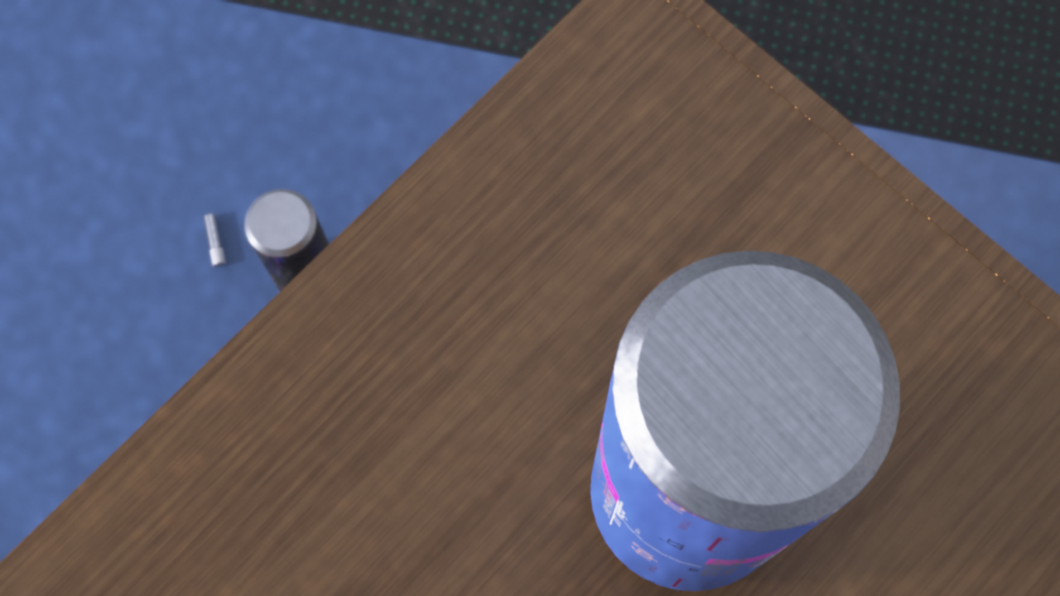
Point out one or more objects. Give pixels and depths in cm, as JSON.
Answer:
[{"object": "battery", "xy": [214, 240], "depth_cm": 120.9}]

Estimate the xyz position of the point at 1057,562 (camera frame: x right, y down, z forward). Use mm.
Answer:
(140, 70, 390)

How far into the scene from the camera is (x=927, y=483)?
0.40 metres

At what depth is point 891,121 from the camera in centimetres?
225.7

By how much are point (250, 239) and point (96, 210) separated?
0.22m

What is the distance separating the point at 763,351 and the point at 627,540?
0.09 metres

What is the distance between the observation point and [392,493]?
39.7cm

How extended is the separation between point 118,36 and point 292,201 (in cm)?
30.3

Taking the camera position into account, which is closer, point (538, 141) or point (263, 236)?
point (538, 141)

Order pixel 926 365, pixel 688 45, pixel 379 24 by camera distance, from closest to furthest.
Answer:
pixel 926 365 → pixel 688 45 → pixel 379 24

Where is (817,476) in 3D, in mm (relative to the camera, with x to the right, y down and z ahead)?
(52, 32, 263)

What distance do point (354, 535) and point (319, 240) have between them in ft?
2.39

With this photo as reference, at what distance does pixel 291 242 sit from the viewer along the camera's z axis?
3.536 feet

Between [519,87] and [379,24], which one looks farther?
[379,24]

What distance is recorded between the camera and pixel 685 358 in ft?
0.88

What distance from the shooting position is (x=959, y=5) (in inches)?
91.00

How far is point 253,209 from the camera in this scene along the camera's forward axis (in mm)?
1085

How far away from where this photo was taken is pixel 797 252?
0.41 m
